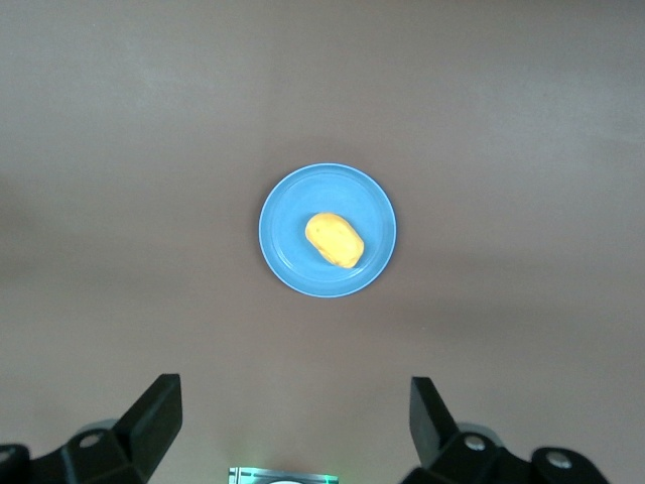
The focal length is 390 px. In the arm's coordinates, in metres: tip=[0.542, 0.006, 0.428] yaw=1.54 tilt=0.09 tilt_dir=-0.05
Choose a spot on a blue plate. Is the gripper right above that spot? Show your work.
Blue plate: pixel (324, 187)
Going straight down, the gripper lands at: (314, 228)
Offset right in the picture ~ 0.013 m
Offset up in the picture ~ 0.055 m
Picture right, in the arm's axes = (cos(yaw), sin(yaw)) = (cos(1.54), sin(1.54)) = (0.031, 1.000)
Picture up, in the arm's axes = (-sin(yaw), cos(yaw)) = (-1.000, 0.031)
Move = offset right * picture right + offset up * picture up = 0.013 * (0.031, 1.000) + 0.055 * (-1.000, 0.031) = (-0.055, 0.015) m
Target = tip + move = (0.542, 0.006) + (-0.055, 0.015) = (0.487, 0.021) m
Distance to move = sqrt((-0.055)**2 + 0.015**2) = 0.057 m
Lined up (within 0.02 m)? 0.057 >= 0.02, so no
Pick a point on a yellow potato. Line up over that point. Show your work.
Yellow potato: pixel (330, 232)
Going straight down, the gripper lands at: (314, 228)
Offset right in the picture ~ 0.021 m
Offset up in the picture ~ -0.004 m
Picture right, in the arm's axes = (cos(yaw), sin(yaw)) = (cos(1.54), sin(1.54)) = (0.031, 1.000)
Picture up, in the arm's axes = (-sin(yaw), cos(yaw)) = (-1.000, 0.031)
Move = offset right * picture right + offset up * picture up = 0.021 * (0.031, 1.000) + (-0.004) * (-1.000, 0.031) = (0.005, 0.021) m
Target = tip + move = (0.542, 0.006) + (0.005, 0.021) = (0.547, 0.027) m
Distance to move = sqrt(0.005**2 + 0.021**2) = 0.022 m
Lined up already (within 0.02 m)? 0.022 >= 0.02, so no
